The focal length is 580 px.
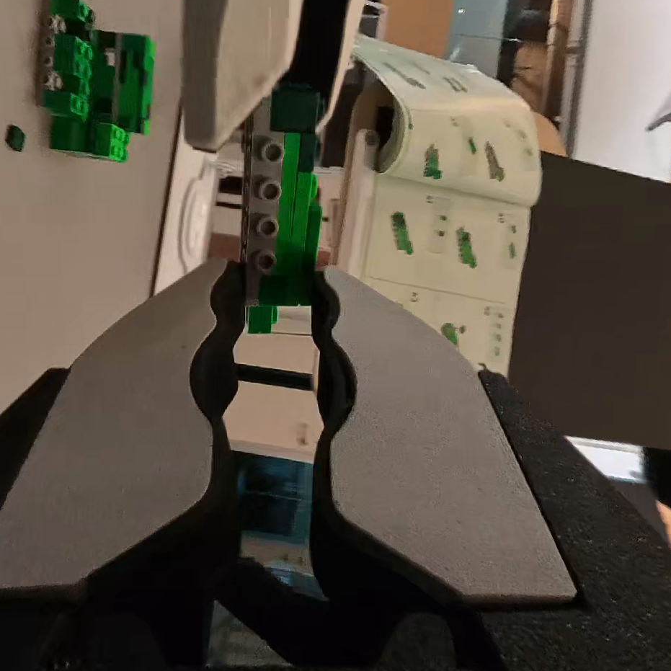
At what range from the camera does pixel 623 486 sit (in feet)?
7.83

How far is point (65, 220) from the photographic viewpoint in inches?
11.50

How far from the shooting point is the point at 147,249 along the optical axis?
1.461 feet

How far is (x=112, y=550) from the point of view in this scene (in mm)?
65

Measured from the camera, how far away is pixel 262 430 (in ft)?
13.12

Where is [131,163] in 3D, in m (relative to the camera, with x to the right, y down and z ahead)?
(-0.141, -0.118, 0.379)

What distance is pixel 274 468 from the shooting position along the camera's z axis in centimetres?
413.5

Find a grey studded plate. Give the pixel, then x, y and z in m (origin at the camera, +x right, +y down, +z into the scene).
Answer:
(261, 202), at (-0.017, -0.029, 0.124)

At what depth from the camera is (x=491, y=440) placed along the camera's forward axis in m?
0.09

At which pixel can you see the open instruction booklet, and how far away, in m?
(446, 194), 0.569 m

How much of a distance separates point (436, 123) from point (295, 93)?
16.51 inches

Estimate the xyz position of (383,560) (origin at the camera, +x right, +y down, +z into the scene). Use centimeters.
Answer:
(0.5, 2.6, 6.8)

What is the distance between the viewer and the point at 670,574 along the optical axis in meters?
0.07
